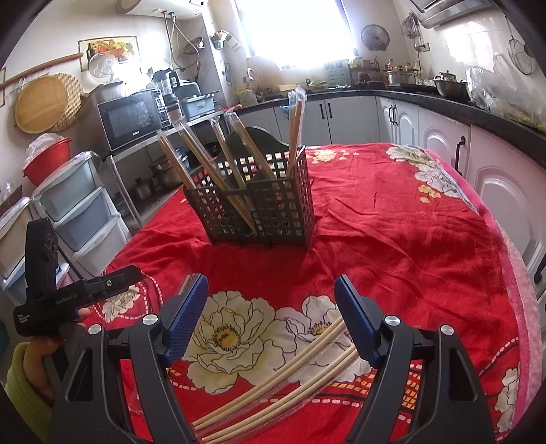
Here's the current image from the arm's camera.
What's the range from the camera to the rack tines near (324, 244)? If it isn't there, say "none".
none
